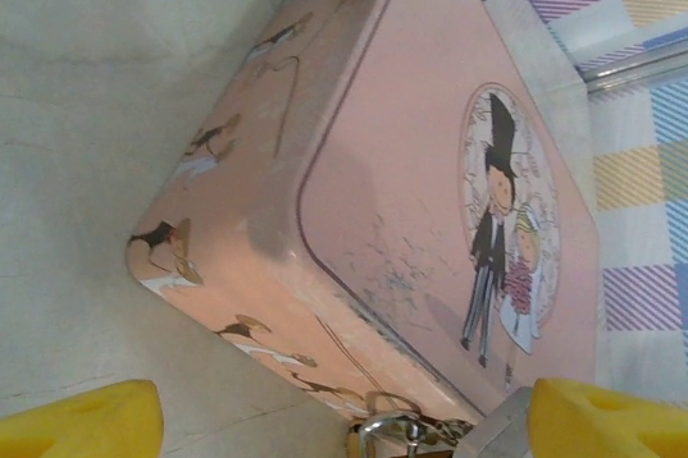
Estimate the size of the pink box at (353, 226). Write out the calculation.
Actual size ≈ 17.2 cm
Opposite edges: (259, 45), (453, 416)
Apparent size = √((453 - 259)² + (416 - 45)²) = 419 px
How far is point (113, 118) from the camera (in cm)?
18.0
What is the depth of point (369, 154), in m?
0.15
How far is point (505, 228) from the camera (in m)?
0.22
